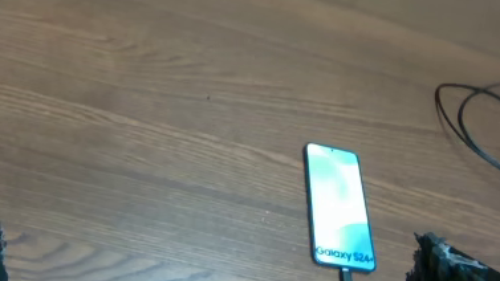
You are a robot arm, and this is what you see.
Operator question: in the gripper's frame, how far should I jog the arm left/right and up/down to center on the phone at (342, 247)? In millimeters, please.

It's 145mm right and 281mm down in the gripper's frame.

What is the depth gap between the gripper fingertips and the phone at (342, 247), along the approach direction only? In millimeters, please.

About 295mm, forward only.

